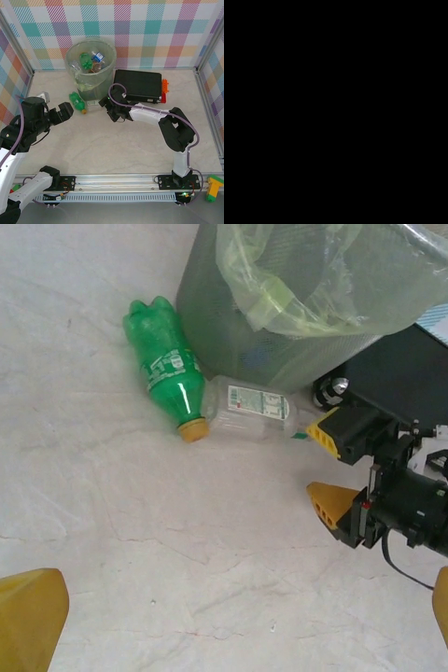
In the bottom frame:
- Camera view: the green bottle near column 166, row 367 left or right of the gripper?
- Left, judging by the image.
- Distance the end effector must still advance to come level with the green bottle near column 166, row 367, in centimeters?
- Roughly 30.5 cm ahead of the tips.
